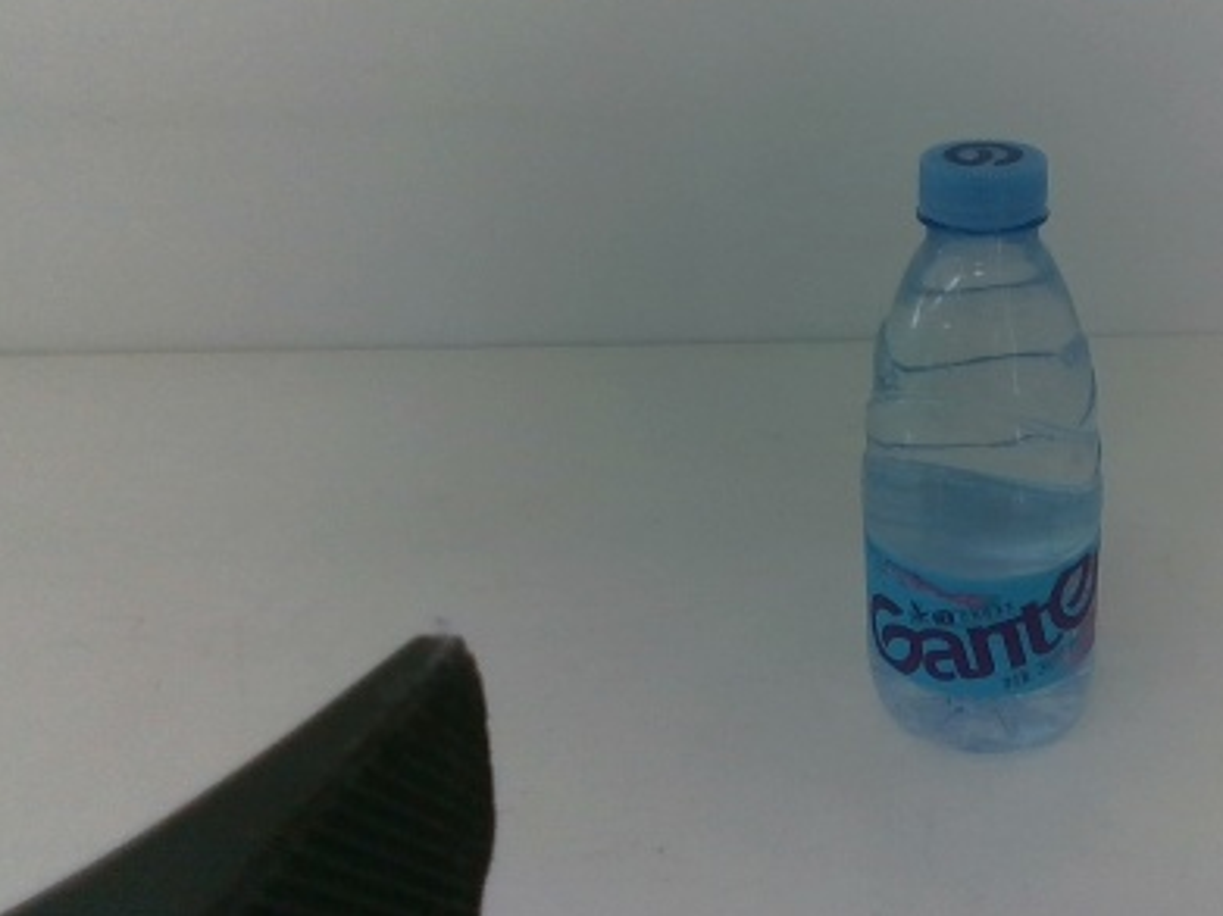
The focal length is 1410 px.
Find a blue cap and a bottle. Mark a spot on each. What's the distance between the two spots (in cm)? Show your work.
Blue cap: at (980, 173), depth ≈ 33.7 cm
Bottle: at (980, 476), depth ≈ 35.7 cm
Offset across the image ≈ 7.4 cm
Depth offset = 35.7 − 33.7 = 2.0 cm
Total distance = √(offset across the image² + depth offset²) = √(7.4² + 2.0²) = 7.7 cm
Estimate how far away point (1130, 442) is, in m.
0.564
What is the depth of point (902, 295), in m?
0.362
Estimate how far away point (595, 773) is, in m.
0.388
